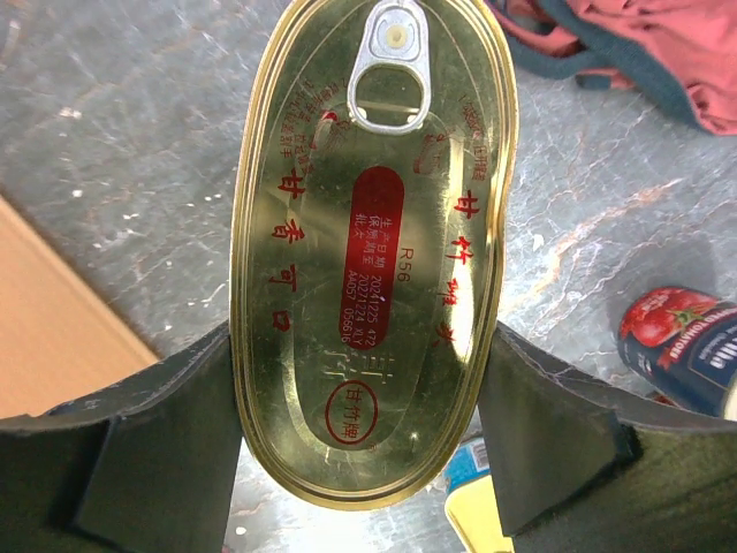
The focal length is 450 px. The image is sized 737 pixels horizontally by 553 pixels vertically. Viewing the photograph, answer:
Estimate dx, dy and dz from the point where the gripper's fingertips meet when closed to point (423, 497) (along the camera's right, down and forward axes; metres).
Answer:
(0.045, 0.156, 0.204)

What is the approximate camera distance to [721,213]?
11.88 inches

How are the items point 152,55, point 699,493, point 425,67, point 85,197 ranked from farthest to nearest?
point 85,197 → point 152,55 → point 425,67 → point 699,493

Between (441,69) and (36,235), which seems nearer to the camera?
(441,69)

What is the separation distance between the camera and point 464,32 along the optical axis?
10.9cm

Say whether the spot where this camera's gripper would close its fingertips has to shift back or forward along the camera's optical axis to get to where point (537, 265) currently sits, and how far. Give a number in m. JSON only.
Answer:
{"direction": "forward", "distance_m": 0.163}

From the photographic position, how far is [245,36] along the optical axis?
28.9 cm

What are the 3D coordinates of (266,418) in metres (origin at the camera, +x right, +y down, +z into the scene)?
(-0.029, 0.040, 0.126)

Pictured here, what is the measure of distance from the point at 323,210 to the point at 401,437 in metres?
0.07

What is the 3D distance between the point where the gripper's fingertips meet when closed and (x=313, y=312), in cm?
2.9

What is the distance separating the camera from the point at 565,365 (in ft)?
0.33

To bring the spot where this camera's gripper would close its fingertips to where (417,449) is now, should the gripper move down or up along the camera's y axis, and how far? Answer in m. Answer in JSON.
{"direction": "down", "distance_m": 0.032}

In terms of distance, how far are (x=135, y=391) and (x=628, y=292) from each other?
0.32 m

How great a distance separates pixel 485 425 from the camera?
0.13m

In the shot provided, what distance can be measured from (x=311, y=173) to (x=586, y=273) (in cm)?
25.8

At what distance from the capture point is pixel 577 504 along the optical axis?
0.243 ft

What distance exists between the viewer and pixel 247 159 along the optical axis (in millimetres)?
116

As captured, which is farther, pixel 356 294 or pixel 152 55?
pixel 152 55

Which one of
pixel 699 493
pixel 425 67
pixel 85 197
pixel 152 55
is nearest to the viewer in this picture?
pixel 699 493

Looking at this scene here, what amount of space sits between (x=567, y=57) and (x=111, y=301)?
347 millimetres

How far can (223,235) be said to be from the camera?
0.32 meters

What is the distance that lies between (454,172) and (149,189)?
264mm

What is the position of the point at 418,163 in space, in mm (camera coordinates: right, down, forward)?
(13, -30, 117)

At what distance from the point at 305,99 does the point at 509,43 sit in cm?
20.7

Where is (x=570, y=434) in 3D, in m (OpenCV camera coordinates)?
(0.035, 0.027, 0.076)

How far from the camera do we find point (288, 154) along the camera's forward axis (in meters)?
0.12
